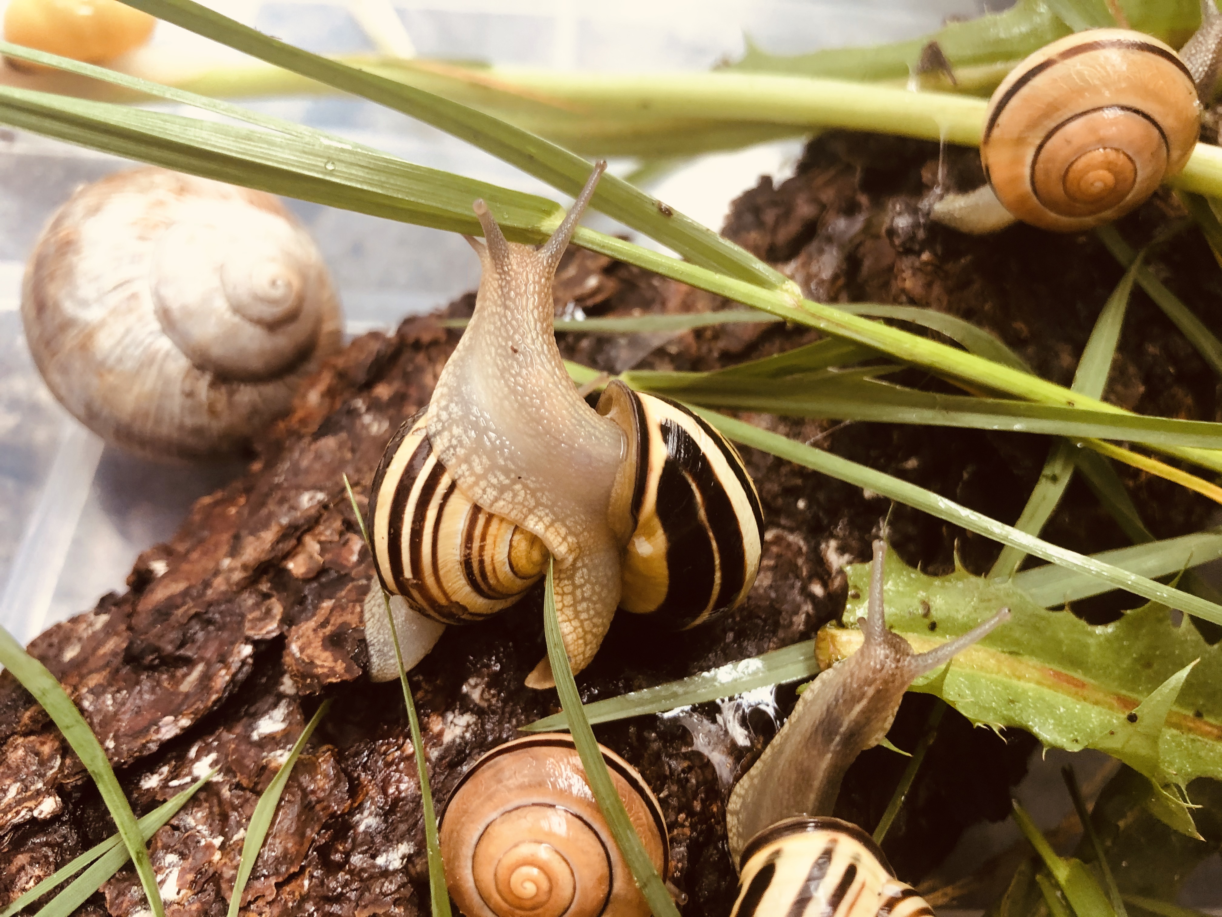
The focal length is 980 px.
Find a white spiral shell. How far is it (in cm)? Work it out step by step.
Location: (177, 311)
Opposite edges: (26, 281), (338, 342)
Size in the image = sqrt((338 - 26)^2 + (342 - 281)^2) = 318 px
Physical size: about 3.5 cm
Distance = focal length * physical size / size in the image = 980 * 3.5 / 318 = 10.8 cm
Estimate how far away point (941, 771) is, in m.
0.096
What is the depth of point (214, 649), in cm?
8.8
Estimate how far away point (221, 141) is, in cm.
7.1
